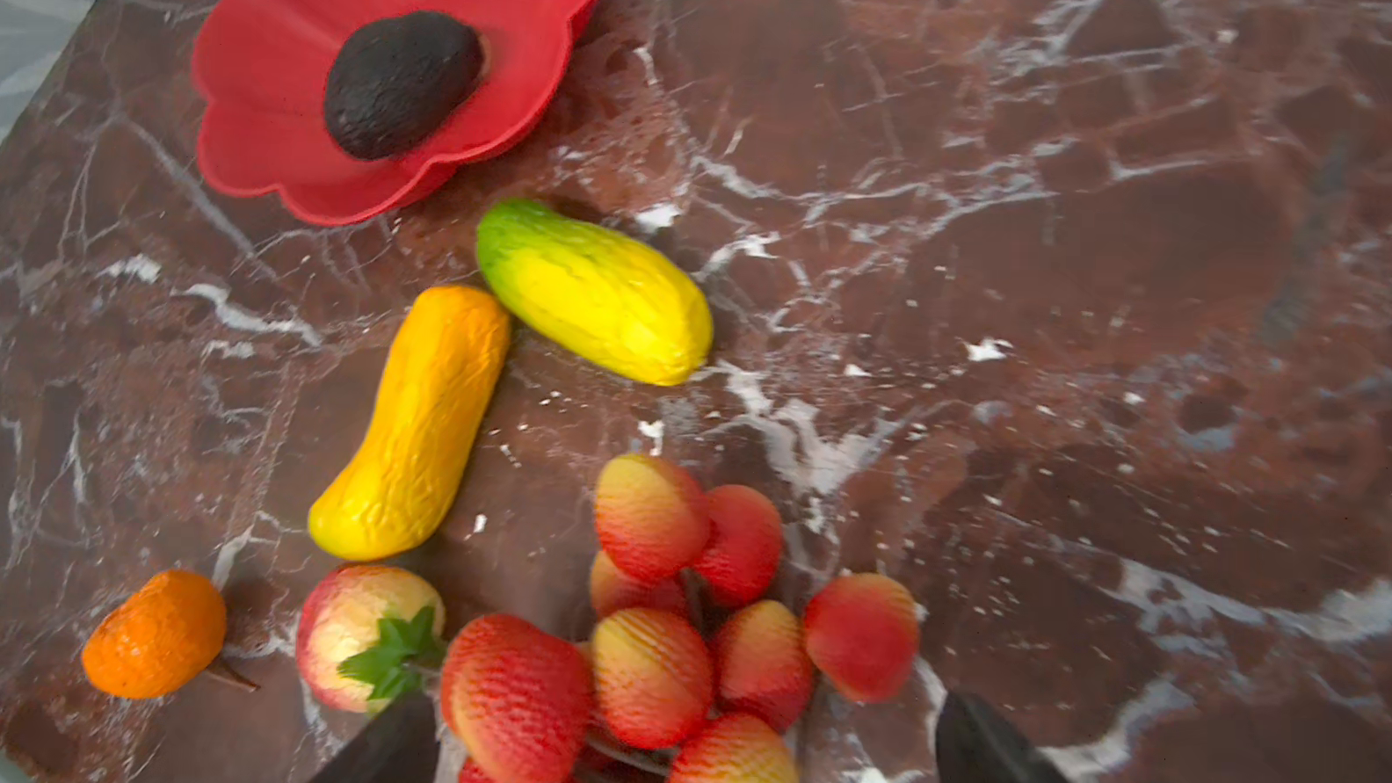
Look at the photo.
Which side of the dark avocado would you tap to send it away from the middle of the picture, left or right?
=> right
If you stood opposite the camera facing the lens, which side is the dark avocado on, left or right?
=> right
